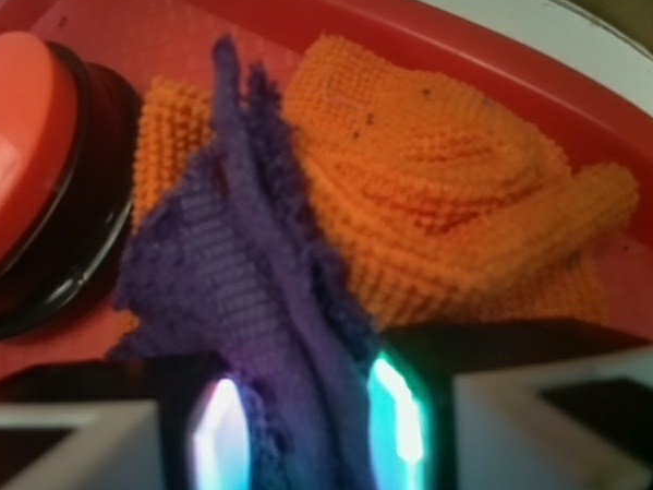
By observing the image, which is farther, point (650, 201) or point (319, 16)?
point (319, 16)

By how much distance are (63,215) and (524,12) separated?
13.8cm

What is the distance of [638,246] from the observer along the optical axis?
0.079 meters

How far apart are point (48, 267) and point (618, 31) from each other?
17.0cm

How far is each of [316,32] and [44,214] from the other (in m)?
0.083

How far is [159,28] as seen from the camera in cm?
11.3

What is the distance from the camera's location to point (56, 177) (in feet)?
0.244

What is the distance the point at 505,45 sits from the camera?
0.079 metres

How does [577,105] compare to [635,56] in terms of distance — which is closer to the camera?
[577,105]

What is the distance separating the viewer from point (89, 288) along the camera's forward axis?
0.086 meters

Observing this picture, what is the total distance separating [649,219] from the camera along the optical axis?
0.076 meters

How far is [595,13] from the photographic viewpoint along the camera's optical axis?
0.332 feet

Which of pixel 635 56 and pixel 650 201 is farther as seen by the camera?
pixel 635 56

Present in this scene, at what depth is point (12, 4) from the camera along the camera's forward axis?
12.5 centimetres

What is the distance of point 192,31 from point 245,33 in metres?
0.018

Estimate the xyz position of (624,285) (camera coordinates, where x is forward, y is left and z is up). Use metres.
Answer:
(0.078, -0.066, -0.009)

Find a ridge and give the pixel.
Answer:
[258, 301]

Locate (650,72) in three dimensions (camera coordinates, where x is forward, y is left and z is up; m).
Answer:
(0.095, -0.092, 0.049)
